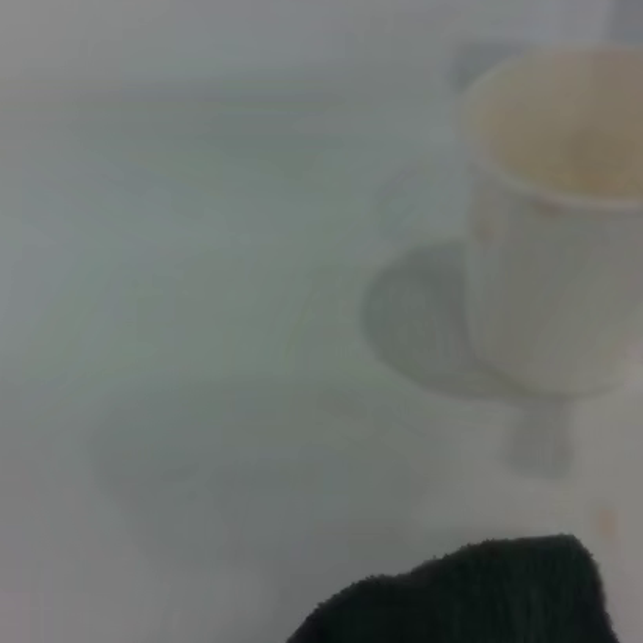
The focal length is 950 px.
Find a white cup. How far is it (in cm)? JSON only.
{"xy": [576, 217], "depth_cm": 22.8}
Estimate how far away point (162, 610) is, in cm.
25.1
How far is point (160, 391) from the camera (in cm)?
30.4
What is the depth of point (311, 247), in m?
0.348
